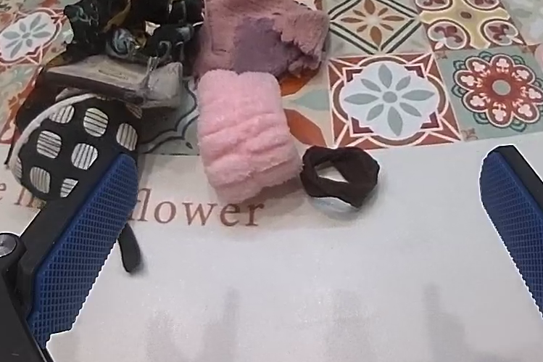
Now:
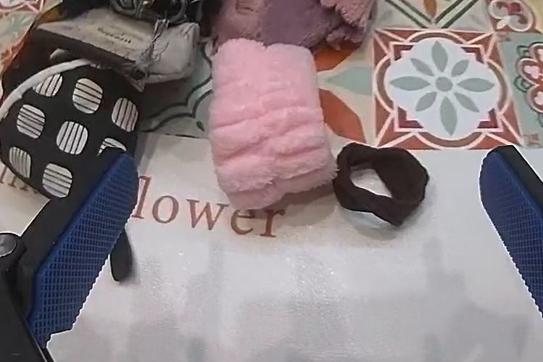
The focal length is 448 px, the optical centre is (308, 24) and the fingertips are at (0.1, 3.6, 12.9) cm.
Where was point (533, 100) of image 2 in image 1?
[469, 103]
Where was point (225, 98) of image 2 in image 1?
[208, 113]
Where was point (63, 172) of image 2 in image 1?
[75, 183]
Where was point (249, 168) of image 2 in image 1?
[231, 164]
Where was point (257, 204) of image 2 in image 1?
[240, 195]
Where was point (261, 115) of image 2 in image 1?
[237, 123]
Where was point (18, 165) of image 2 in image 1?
[38, 182]
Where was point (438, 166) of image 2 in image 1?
[387, 159]
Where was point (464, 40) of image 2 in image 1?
[406, 61]
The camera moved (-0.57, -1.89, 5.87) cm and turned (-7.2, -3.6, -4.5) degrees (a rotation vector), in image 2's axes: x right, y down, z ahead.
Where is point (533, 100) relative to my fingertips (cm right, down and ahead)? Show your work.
Match in image 1: (469, 103)
Lens distortion: too large to triangulate
Depth ≈ 25.8 cm
Right of the camera ≈ 14.4 cm
Down from the camera ≈ 4.9 cm
Offset = (right, down, depth) − fingertips = (14.4, 4.9, 25.8) − (0.1, 3.6, 12.9) = (14.3, 1.3, 12.9) cm
Between the fingers? no
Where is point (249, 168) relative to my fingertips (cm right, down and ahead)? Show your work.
Match in image 1: (231, 164)
Lens distortion: small
With the camera's turn undone = (231, 164) rotated by (7.2, 3.6, 4.5) degrees = (253, 98)
Shift in y = 98 − 168 = -70 px
Pixels from centre = 98 − 24 = 74 px
Depth = (focal length × move down − pixels from centre × move ahead) ÷ shift = (448 × (-1.89) − 74 × 5.87) ÷ (-70) = (-846.72 − 434.38) ÷ (-70) = -1281.1 ÷ (-70) = 18.3 cm
Right of the camera ≈ -2.5 cm
Down from the camera ≈ 6.2 cm
Offset = (right, down, depth) − fingertips = (-2.5, 6.2, 18.3) − (0.1, 3.6, 12.9) = (-2.6, 2.6, 5.4) cm
Between the fingers? no
